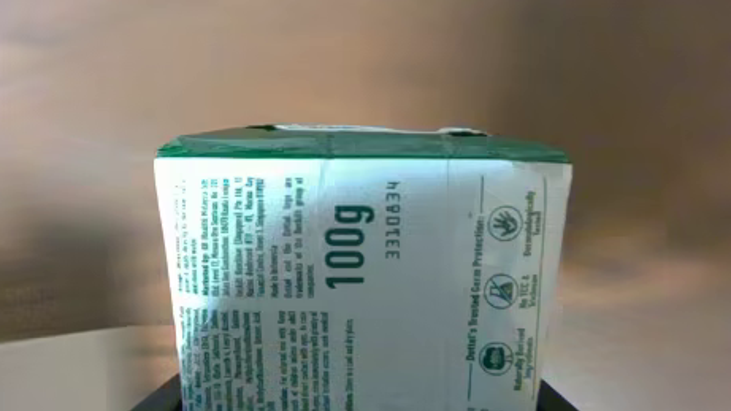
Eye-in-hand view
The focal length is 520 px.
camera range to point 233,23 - 249 mm
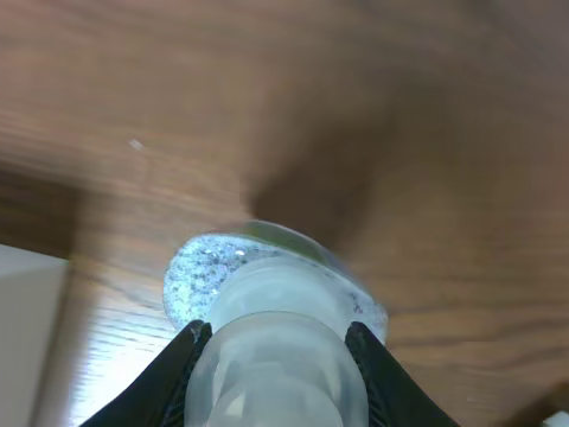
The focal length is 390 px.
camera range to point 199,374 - 75 mm
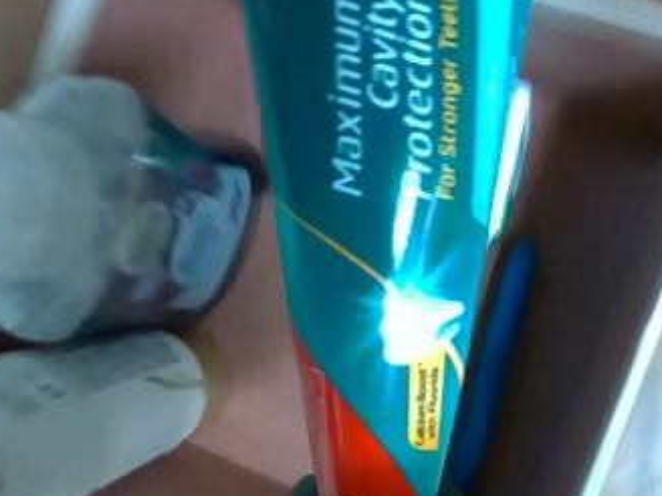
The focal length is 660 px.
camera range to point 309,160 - 58 mm
